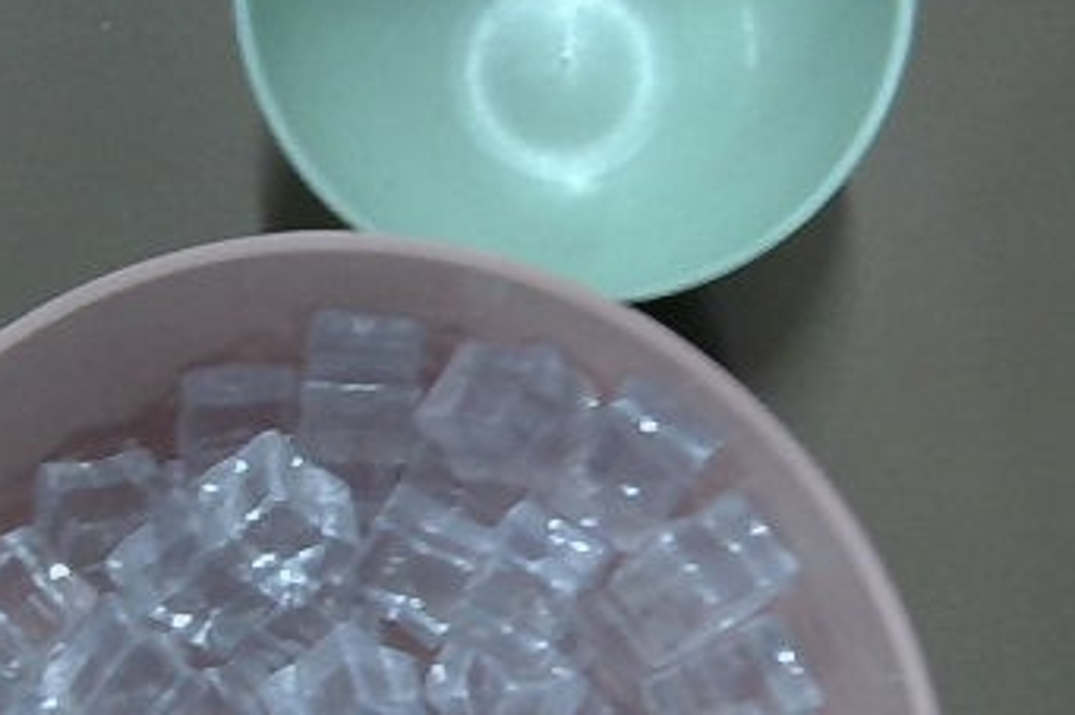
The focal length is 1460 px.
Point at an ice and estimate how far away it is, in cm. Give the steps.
Pixel: (234, 401)
Opposite edges: (178, 417), (294, 417)
Span in the image = 294 - 178 = 116 px
True span ~ 2.3 cm
Depth = focal length * true span / span in the image = 1460 * 2.3 / 116 = 28.9 cm
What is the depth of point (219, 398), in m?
0.286
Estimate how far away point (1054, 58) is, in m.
0.344
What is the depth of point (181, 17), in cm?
34.9
